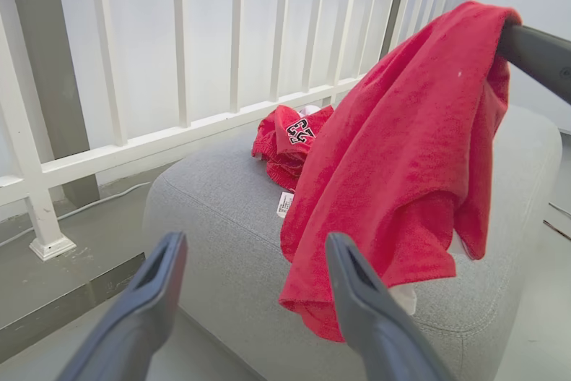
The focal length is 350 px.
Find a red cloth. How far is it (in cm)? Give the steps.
Pixel: (393, 187)
Endpoints: (310, 157), (490, 184)
Size in pixels = √((490 − 310)² + (184 − 157)²) = 182 px
True size ≈ 12.1 cm
Depth = focal length × true size ÷ size in pixels = 350 × 12.1 ÷ 182 = 23.3 cm
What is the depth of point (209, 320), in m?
0.558
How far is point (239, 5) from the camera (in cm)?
90.9
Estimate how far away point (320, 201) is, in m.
0.256
